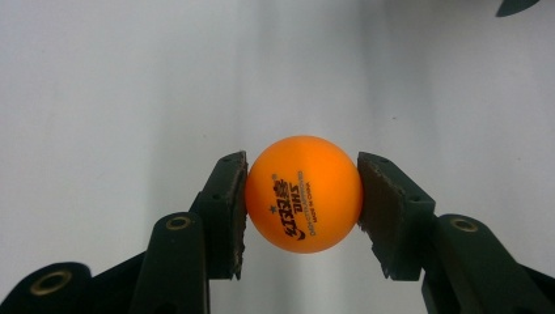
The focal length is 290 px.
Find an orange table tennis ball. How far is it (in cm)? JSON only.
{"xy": [303, 189], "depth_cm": 7.4}
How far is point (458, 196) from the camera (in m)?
0.178
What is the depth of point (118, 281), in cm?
6.1
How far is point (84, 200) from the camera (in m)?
0.225
